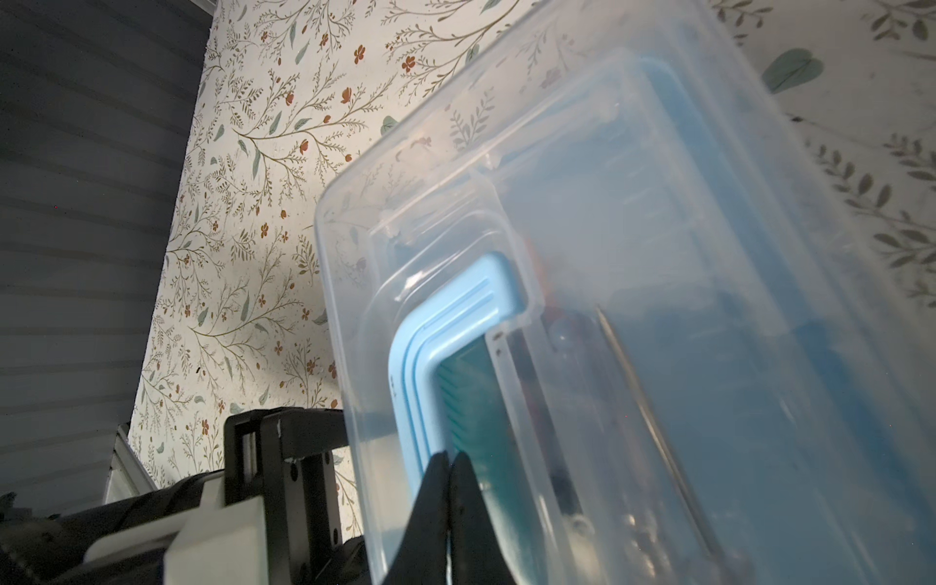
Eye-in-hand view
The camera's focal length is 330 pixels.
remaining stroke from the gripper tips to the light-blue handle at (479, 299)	25 millimeters
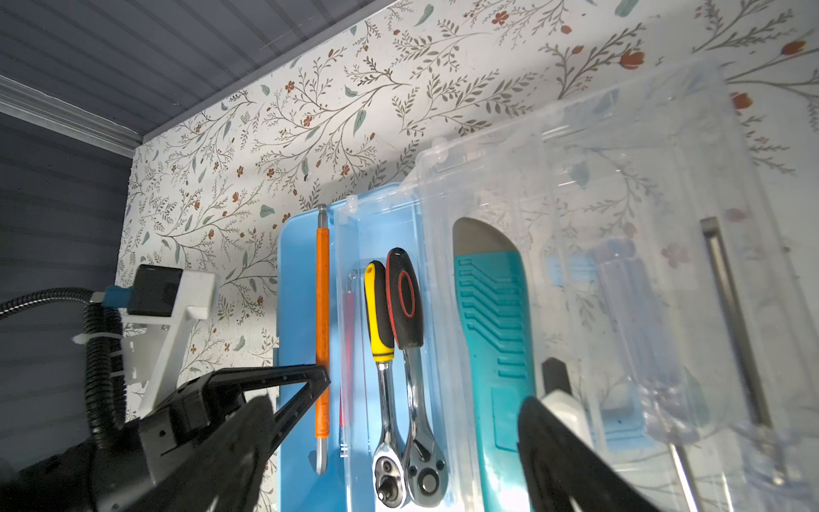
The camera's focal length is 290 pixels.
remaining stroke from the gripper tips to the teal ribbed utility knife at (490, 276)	58 millimeters
